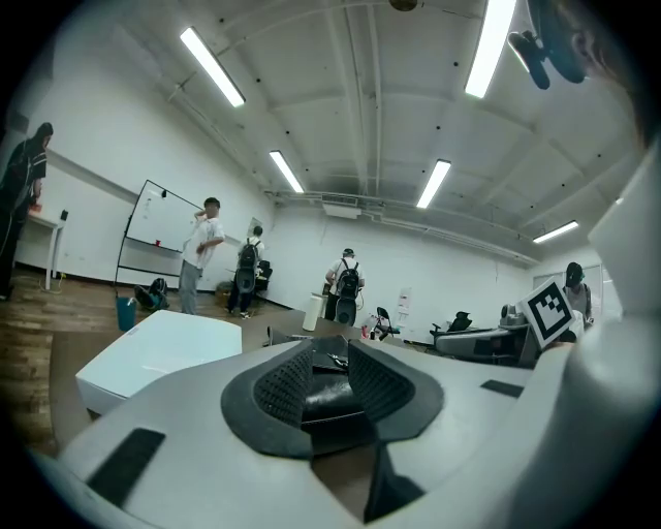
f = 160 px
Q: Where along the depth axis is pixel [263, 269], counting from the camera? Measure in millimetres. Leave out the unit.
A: 4302
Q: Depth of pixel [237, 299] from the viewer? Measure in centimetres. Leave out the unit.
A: 274.7
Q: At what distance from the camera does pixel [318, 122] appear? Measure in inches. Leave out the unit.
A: 85.2
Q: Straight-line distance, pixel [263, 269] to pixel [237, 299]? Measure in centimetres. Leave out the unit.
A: 164.8
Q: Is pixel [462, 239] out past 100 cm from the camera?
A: yes
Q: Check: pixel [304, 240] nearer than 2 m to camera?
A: no
